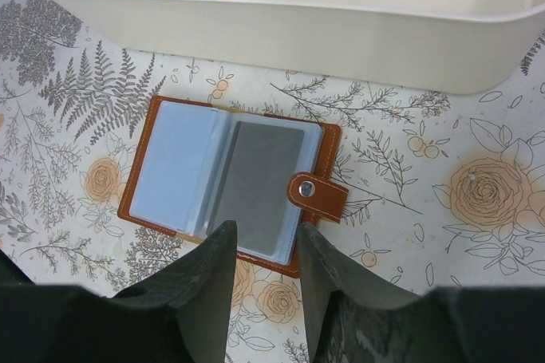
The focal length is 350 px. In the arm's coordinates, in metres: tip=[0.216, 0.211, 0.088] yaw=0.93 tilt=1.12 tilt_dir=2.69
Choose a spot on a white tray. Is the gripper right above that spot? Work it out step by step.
White tray: pixel (444, 41)
Where the gripper would land: (314, 239)
Offset right in the image ≈ 0.081 m
Offset up in the image ≈ 0.084 m
Image right, in the arm's axes = (cos(yaw), sin(yaw)) = (cos(0.93), sin(0.93)) = (0.598, 0.802)
Image up, in the arm's axes = (-sin(yaw), cos(yaw)) = (-0.802, 0.598)
Move = offset right × image right + offset up × image up = 0.081 × (0.598, 0.802) + 0.084 × (-0.802, 0.598) = (-0.019, 0.115) m
Goal = tip + move = (0.216, 0.211) + (-0.019, 0.115) = (0.197, 0.326) m
Length of the move = √((-0.019)² + 0.115²) = 0.117 m
Lined up (within 0.02 m)? 0.117 ≥ 0.02, so no
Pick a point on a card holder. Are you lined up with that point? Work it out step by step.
Card holder: pixel (181, 203)
Where the gripper would land: (314, 239)
Offset right in the image ≈ -0.094 m
Offset up in the image ≈ 0.027 m
Image right, in the arm's axes = (cos(yaw), sin(yaw)) = (cos(0.93), sin(0.93)) = (0.598, 0.802)
Image up, in the arm's axes = (-sin(yaw), cos(yaw)) = (-0.802, 0.598)
Move = offset right × image right + offset up × image up = -0.094 × (0.598, 0.802) + 0.027 × (-0.802, 0.598) = (-0.078, -0.059) m
Goal = tip + move = (0.216, 0.211) + (-0.078, -0.059) = (0.138, 0.152) m
Length of the move = √((-0.078)² + (-0.059)²) = 0.098 m
Lined up (within 0.02 m)? 0.098 ≥ 0.02, so no
